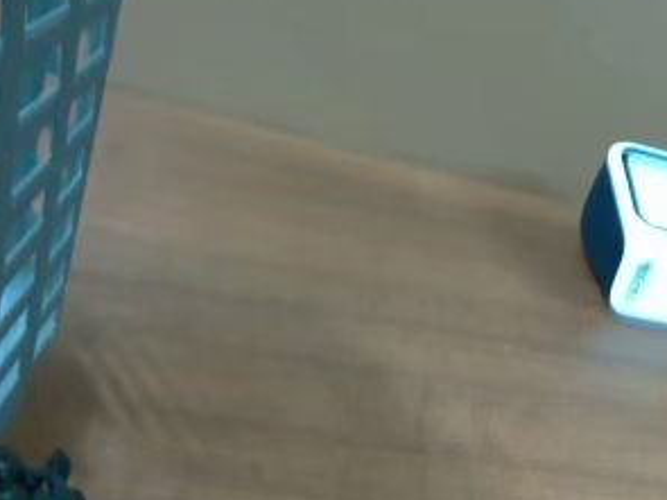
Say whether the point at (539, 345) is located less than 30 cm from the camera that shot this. no
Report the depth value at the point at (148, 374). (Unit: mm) Roughly 360 mm from the viewpoint.
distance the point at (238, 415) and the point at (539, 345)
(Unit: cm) 19.8 cm or so.
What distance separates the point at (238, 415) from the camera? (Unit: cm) Estimated at 34.9 cm.
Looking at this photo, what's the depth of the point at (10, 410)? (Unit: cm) Somewhere near 28.6 cm.
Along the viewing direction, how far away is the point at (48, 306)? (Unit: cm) It's roughly 28.6 cm from the lens.
